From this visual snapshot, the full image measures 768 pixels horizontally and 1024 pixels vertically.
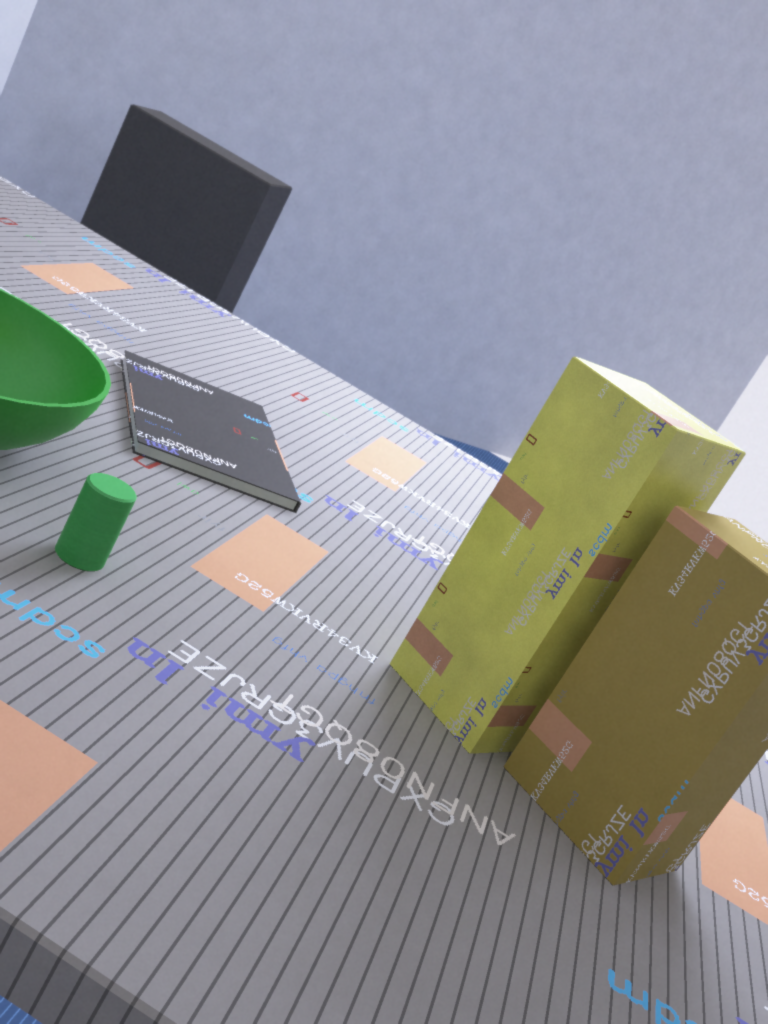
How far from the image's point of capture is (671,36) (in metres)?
4.529

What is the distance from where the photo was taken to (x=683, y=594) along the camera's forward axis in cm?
55.8

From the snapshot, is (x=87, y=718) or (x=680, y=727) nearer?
(x=87, y=718)

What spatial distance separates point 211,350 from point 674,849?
2.080 ft

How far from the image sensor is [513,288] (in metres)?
4.839

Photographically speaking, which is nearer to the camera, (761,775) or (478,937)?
(478,937)

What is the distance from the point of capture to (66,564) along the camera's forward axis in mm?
578

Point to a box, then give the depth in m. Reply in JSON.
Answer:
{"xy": [659, 703], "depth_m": 0.560}

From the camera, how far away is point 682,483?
1.904ft

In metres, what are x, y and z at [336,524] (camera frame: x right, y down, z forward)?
(-0.034, 0.009, 0.815)

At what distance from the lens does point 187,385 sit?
892 millimetres

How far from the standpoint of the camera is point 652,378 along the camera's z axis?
551.6 cm

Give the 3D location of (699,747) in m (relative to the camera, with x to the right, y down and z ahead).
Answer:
(0.149, 0.111, 0.544)

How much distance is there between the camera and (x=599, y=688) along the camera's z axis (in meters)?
0.584

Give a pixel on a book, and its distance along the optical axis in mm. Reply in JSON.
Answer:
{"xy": [204, 432], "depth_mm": 818}

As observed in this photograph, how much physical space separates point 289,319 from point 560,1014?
409.4 centimetres

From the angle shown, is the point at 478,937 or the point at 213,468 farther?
the point at 213,468

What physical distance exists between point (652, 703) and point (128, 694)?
0.821 ft

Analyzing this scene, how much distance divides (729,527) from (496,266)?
14.063ft
